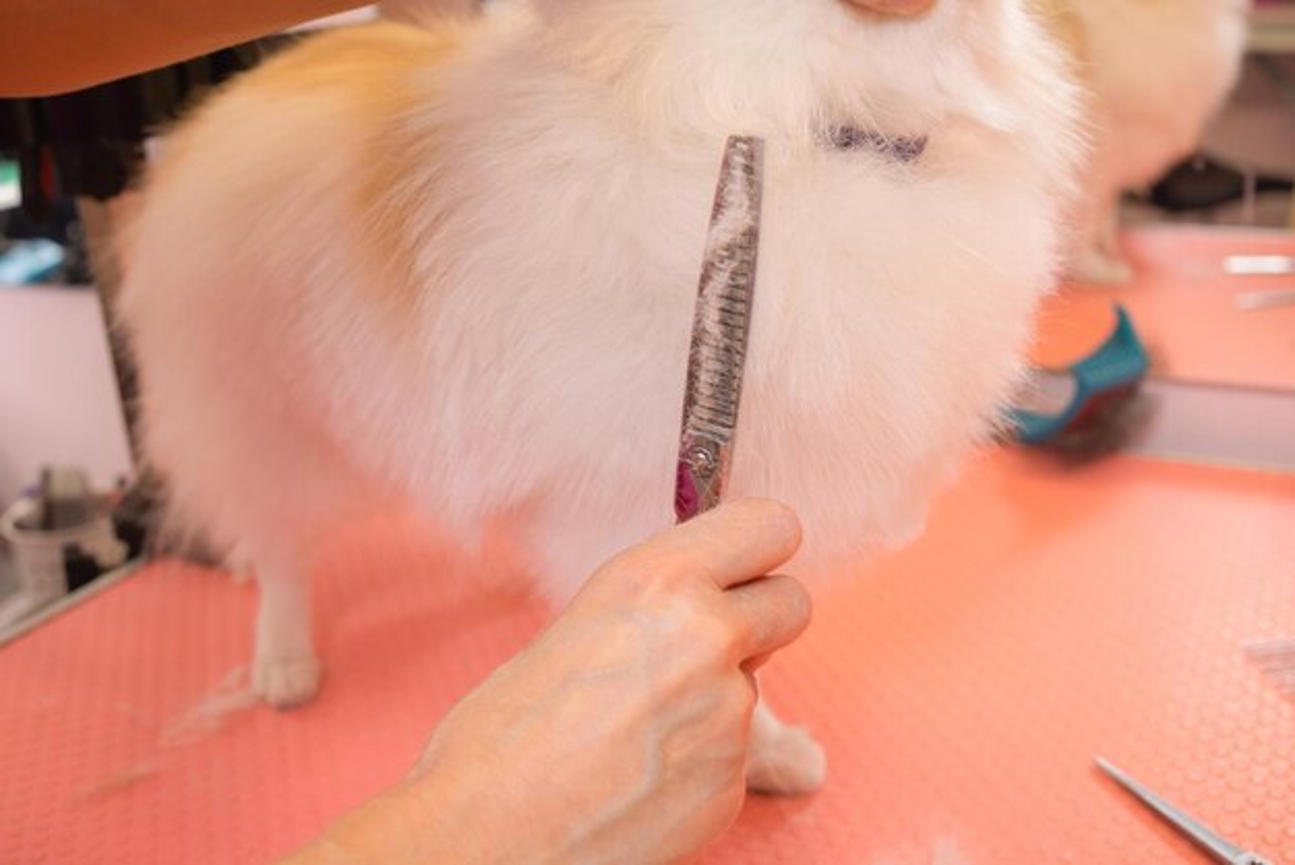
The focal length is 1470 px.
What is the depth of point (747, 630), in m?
0.303
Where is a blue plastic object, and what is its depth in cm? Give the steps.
Location: (1085, 385)
Endpoints: (1018, 439), (1140, 340)
Apparent size = sqrt((1140 - 1018)^2 + (439 - 340)^2) = 157 px
Physical size: about 6.5 cm
Depth = focal length * physical size / apparent size = 1470 * 6.5 / 157 = 60.9 cm
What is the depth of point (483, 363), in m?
0.375
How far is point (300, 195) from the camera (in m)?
0.414
